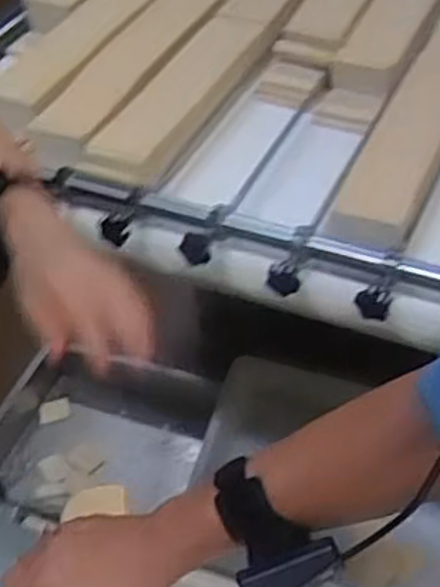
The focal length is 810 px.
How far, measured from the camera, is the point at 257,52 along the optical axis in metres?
1.135

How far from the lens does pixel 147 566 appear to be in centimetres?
53.8

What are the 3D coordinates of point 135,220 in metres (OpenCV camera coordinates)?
(-0.093, -0.080, 0.920)

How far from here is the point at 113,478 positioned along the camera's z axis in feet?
5.910

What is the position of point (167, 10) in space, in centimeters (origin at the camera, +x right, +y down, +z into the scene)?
(-7.2, -39.1, 119.1)

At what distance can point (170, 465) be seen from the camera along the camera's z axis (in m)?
1.821

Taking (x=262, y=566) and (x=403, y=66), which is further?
(x=403, y=66)

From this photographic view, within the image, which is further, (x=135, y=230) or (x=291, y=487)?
(x=135, y=230)

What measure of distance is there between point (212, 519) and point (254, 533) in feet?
0.097

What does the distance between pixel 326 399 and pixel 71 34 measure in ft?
2.761

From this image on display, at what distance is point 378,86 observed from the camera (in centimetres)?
107.5

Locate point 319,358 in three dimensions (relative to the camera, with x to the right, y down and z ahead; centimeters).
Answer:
(21.3, 13.9, 171.2)

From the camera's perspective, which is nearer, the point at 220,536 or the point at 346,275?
the point at 220,536

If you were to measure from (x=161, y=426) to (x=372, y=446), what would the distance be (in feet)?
4.590

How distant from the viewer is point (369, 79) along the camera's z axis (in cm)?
109.1

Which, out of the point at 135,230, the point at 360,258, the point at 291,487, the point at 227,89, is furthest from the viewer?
the point at 227,89

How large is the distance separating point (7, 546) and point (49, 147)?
0.475 metres

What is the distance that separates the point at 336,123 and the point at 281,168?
0.130 meters

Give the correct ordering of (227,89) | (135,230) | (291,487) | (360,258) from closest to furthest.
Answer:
1. (291,487)
2. (360,258)
3. (135,230)
4. (227,89)

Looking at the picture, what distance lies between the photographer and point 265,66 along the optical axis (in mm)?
1119

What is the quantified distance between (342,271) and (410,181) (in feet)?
0.611

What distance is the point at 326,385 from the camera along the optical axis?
1.640 m

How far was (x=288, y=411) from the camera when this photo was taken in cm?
165.2
